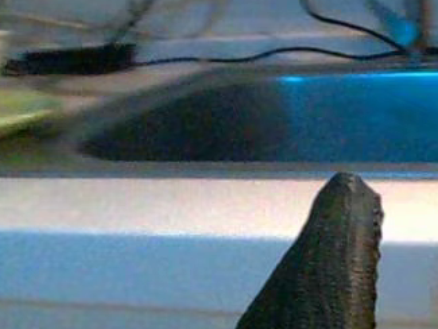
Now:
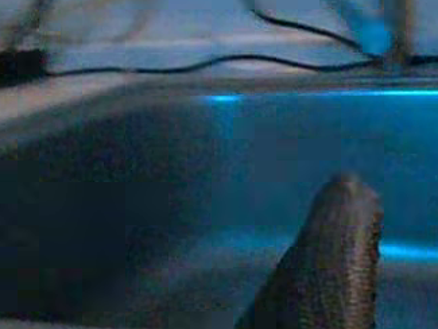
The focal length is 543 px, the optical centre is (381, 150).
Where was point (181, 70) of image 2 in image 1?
[246, 60]
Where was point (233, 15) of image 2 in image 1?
[288, 16]
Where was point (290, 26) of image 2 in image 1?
[335, 23]
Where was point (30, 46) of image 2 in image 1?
[127, 41]
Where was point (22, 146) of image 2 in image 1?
[152, 107]
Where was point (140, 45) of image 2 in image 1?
[212, 39]
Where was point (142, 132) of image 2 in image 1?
[225, 103]
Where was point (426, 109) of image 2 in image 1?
out of view
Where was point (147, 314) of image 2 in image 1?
hidden
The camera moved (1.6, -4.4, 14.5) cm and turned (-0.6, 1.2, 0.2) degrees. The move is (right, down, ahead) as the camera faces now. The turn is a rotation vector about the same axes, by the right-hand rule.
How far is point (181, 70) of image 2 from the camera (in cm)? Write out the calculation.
In image 1: (246, 60)
Lens distortion: small
With the camera's turn undone = (246, 60) rotated by (0.6, -1.2, -0.2) degrees = (233, 54)
Shift in x = 233 - 181 = 52 px
Pixels from centre = 233 - 381 = -148 px
Depth = (focal length × move right - pixels from centre × move ahead) / shift = (543 × 1.6 - (-148) × 14.5) / 52 = (868.8 - (-2146)) / 52 = 3014.8 / 52 = 58.0 cm
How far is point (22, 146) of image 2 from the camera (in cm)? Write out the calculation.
In image 1: (152, 107)
Lens distortion: small
With the camera's turn undone = (152, 107) rotated by (0.6, -1.2, -0.2) degrees = (138, 102)
Shift in x = 138 - 22 = 116 px
Pixels from centre = 138 - 381 = -243 px
Depth = (focal length × move right - pixels from centre × move ahead) / shift = (543 × 1.6 - (-243) × 14.5) / 116 = (868.8 - (-3523.5)) / 116 = 4392.3 / 116 = 37.9 cm
